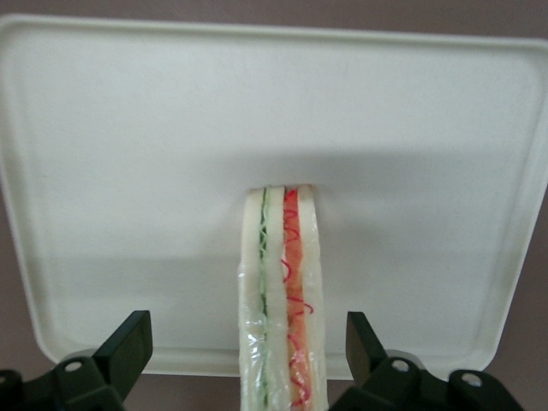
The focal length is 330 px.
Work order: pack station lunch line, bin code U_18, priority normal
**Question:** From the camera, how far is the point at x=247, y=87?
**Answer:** ~220 millimeters

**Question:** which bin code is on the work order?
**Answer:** U_18

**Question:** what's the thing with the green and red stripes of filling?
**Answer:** It looks like a wrapped sandwich.

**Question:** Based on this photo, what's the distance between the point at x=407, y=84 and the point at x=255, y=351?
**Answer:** ~193 millimeters

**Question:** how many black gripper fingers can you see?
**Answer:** There are two black gripper fingers.

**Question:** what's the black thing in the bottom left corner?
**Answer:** a gripper finger

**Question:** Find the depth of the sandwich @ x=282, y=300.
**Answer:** ~197 millimeters

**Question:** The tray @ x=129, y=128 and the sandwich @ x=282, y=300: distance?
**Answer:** ~155 millimeters

